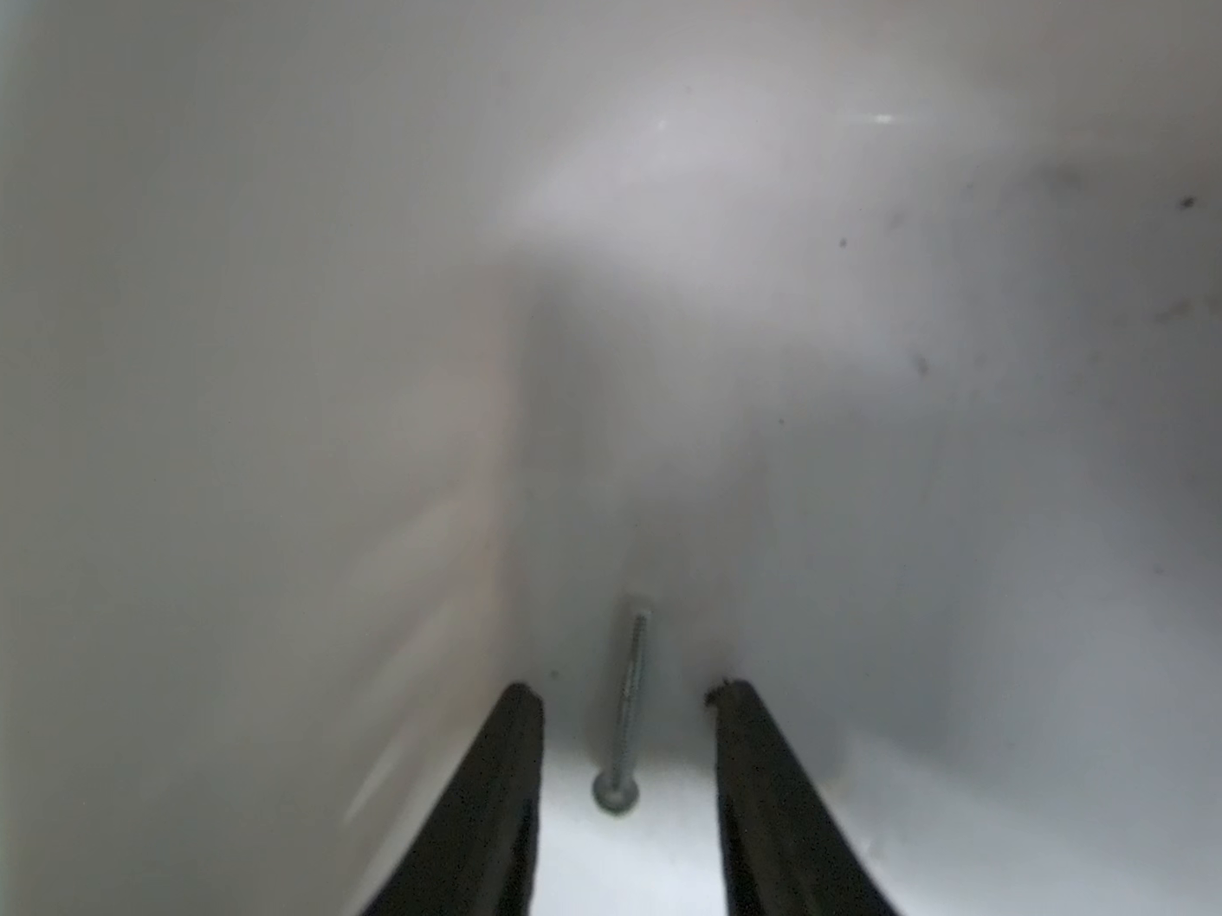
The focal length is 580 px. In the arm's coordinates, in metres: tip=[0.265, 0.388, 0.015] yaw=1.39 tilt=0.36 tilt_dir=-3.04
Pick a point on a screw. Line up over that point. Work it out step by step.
Screw: at (611, 788)
Going straight down, the gripper lands at: (598, 708)
Error right in the picture ≈ 0.002 m
Error up in the picture ≈ -0.014 m
Picture right, in the arm's axes = (cos(yaw), sin(yaw)) = (cos(1.39), sin(1.39)) = (0.180, 0.984)
Picture up, in the arm's axes = (-sin(yaw), cos(yaw)) = (-0.984, 0.180)
Move = error right × picture right + error up × picture up = 0.002 × (0.180, 0.984) + (-0.014) × (-0.984, 0.180) = (0.014, -0.001) m
New position = tip + move = (0.265, 0.388) + (0.014, -0.001) = (0.279, 0.387) m
Length of the move = √(0.014² + (-0.001)²) = 0.014 m
Lined up before the move (within 0.02 m)? 0.014 < 0.02, so yes
